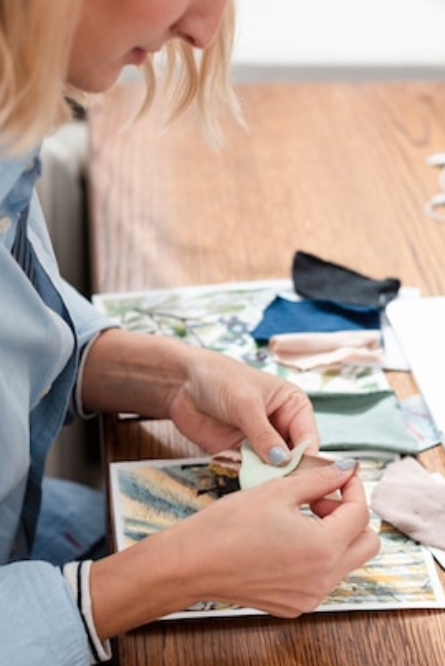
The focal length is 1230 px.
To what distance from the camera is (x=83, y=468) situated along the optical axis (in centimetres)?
175

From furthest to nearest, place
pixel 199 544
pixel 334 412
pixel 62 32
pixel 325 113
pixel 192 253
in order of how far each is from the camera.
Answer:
pixel 325 113 → pixel 192 253 → pixel 334 412 → pixel 199 544 → pixel 62 32

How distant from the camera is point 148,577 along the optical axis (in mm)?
856

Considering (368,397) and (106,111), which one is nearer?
(368,397)

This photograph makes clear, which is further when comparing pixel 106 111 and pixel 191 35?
pixel 106 111

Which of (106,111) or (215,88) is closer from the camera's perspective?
(215,88)

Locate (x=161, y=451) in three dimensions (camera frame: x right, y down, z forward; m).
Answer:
(-0.05, 0.10, 1.05)

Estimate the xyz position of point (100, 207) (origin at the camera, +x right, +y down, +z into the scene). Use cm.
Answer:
(-13, -14, 133)

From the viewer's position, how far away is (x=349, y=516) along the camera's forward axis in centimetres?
89

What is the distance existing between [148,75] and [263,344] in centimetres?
27

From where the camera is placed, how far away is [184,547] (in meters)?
0.86

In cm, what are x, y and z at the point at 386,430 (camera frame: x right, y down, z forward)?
(14, 8, 105)

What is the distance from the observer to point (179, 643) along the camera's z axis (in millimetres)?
874

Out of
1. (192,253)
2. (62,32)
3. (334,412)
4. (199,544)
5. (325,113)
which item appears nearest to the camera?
(62,32)

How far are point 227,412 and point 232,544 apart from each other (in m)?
0.18

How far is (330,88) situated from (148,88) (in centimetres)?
52

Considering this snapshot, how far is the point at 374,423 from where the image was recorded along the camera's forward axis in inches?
41.6

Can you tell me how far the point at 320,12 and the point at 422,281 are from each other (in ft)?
2.18

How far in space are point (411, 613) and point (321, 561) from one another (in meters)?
0.09

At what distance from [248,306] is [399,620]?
15.5 inches

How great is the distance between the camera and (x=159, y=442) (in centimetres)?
106

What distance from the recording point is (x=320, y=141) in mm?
1463

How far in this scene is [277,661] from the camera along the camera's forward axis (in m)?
0.87
